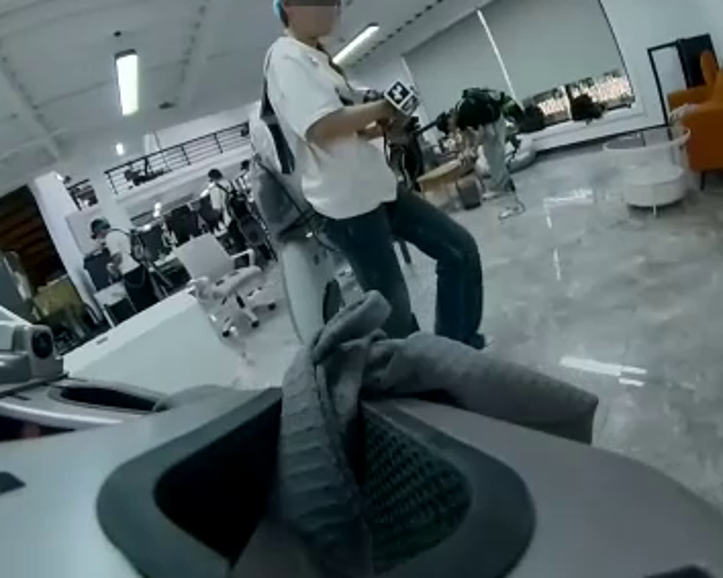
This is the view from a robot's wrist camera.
Work out how far the spot at pixel (568,215) is from the grey cloth at pixel (321,474). Answer in centimeters. Reply in plain English.
About 265 centimetres apart.
the spot at pixel (568,215) further than 300 centimetres from cam
Reply YES or NO.
NO.
Where along the depth axis is the grey cloth at pixel (321,474), counting from the camera? Answer in centimeters. Reply in plain English.
Depth: 9 centimetres.
Say the depth of the spot at pixel (184,50). Answer in centimeters. Reply in plain English.
It's roughly 234 centimetres from the lens.
How far from the spot at pixel (101,213) is the spot at pixel (523,139)? Answer in centimeters. Reply in plain English.
Approximately 610 centimetres.
What is the distance between the camera and the spot at pixel (146,3)? Answer in centimeters. Reply in plain English.
About 144 centimetres from the camera.
What distance is the spot at pixel (431,262) from the camera at? Answer in centimeters. Reply in plain English.
Estimated at 240 centimetres.
Along the viewing direction, how far away is the spot at pixel (101,213)? Answer in centimeters. Reply in plain English.
The depth is 307 centimetres.
